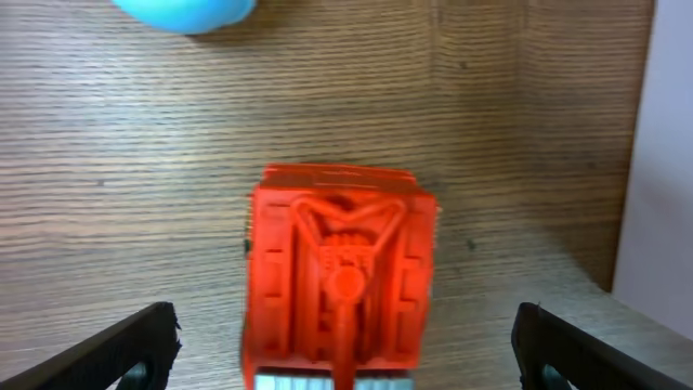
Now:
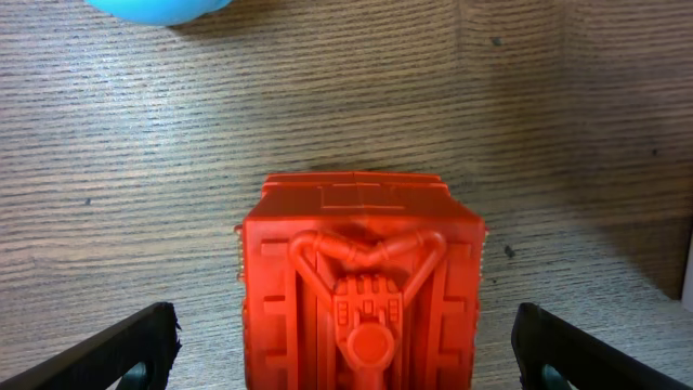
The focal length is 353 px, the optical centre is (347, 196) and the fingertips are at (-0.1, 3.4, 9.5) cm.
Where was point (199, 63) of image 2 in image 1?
[211, 67]
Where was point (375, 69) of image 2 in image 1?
[361, 82]
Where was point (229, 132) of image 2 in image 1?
[232, 128]
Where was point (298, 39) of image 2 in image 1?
[297, 52]
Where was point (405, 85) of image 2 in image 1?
[386, 96]
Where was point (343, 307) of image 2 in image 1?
[327, 254]
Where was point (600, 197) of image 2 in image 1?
[547, 201]
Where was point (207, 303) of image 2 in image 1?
[202, 280]
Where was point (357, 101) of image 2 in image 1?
[346, 107]
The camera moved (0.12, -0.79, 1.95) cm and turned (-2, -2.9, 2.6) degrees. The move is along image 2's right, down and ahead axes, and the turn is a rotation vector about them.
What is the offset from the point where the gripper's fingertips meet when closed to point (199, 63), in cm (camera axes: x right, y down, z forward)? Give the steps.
Match in image 1: (211, 67)
Lens distortion: small
With the camera's turn undone = (211, 67) rotated by (2, 2.9, -2.6) degrees = (224, 61)
Disparity in x = 224 - 199 = 25 px
Pixels from centre = 224 - 347 = -123 px
Depth = (focal length · move right - pixels from centre · move ahead) / disparity = (353 · 0.12 - (-123) · 1.95) / 25 = (42.36 - (-239.85)) / 25 = 282.21 / 25 = 11.3 cm
Right of the camera = (x - centre x) · depth / focal length = (199 - 347) · 11.3 / 353 = -4.7 cm
Down from the camera = (y - centre y) · depth / focal length = (63 - 196) · 11.3 / 353 = -4.3 cm
From the fingertips = (right, down, depth) - fingertips = (-4.7, -4.3, 11.3) - (-0.1, 3.4, 9.5) = (-4.6, -7.7, 1.8) cm
Is that point where the fingertips would close? no
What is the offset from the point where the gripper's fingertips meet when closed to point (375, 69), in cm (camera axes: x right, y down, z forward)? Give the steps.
Match in image 1: (361, 82)
Lens distortion: small
With the camera's turn undone = (361, 82) rotated by (2, 2.9, -2.6) degrees = (374, 67)
Disparity in y = 67 - 69 = -2 px, too small to triangulate
Depth by eye ≈ 12.1 cm
Right of the camera = (x - centre x) · depth / focal length = (375 - 347) · 12.1 / 353 = 1.0 cm
Down from the camera = (y - centre y) · depth / focal length = (69 - 196) · 12.1 / 353 = -4.4 cm
From the fingertips = (right, down, depth) - fingertips = (1.0, -4.4, 12.1) - (-0.1, 3.4, 9.5) = (1.1, -7.8, 2.6) cm
Is that point where the fingertips would close? no
